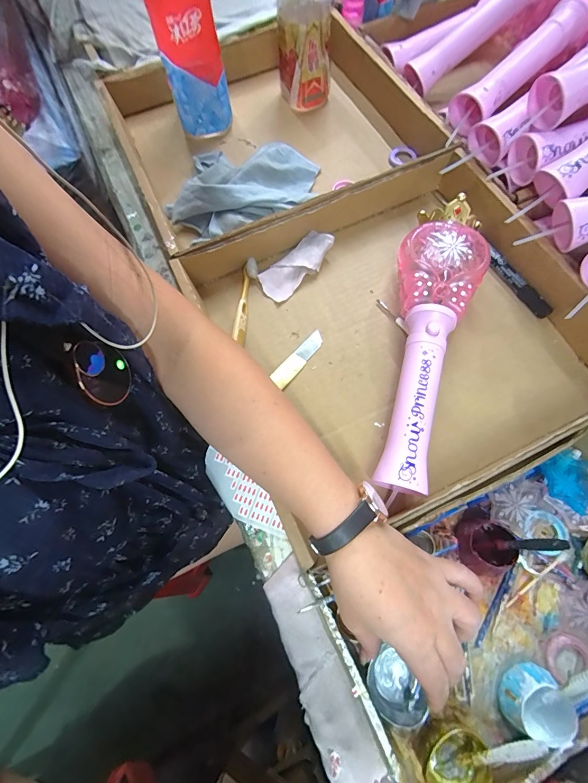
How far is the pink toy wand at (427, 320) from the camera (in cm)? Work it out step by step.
Endpoints: (467, 202), (386, 504)
Actual size ≈ 31.6 cm
Apparent size = √((467 - 386)² + (504 - 202)²) = 313 px
Focal length ≈ 360 px
Distance from the camera = focal length × actual size / apparent size = 360 × 31.6 / 313 = 36.3 cm
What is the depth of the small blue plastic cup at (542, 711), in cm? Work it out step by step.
Endpoints: (505, 671), (570, 745)
Actual size ≈ 7.4 cm
Apparent size = √((570 - 505)² + (745 - 671)²) = 98 px
Distance from the camera = focal length × actual size / apparent size = 360 × 7.4 / 98 = 27.2 cm
